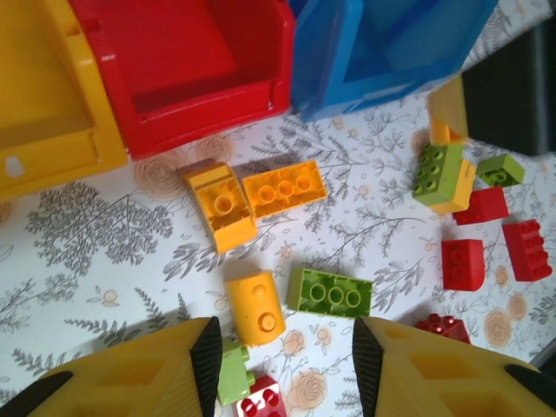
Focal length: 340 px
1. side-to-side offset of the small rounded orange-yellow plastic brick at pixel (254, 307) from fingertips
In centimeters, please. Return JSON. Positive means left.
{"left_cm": 2.0}
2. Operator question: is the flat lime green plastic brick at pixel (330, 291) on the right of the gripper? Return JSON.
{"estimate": true}
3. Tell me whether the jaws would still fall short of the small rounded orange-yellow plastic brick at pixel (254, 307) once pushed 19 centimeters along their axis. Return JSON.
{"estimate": false}
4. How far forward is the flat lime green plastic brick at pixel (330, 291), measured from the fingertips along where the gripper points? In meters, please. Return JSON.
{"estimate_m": 0.135}
